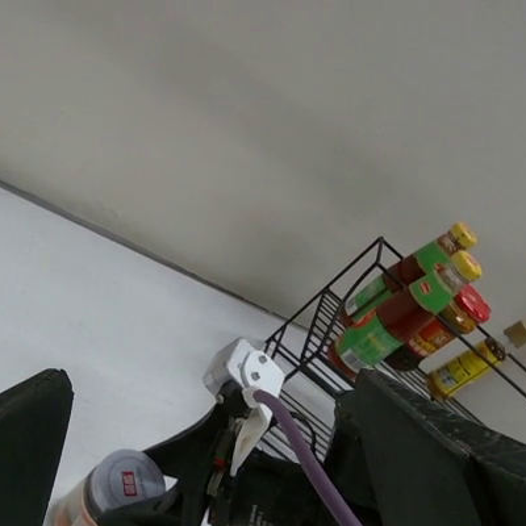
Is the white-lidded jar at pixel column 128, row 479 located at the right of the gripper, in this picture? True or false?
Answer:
false
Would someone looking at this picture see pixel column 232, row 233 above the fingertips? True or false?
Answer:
true
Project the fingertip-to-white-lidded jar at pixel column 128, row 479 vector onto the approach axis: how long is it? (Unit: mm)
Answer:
approx. 80 mm
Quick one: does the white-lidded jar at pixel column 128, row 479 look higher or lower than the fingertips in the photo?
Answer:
lower
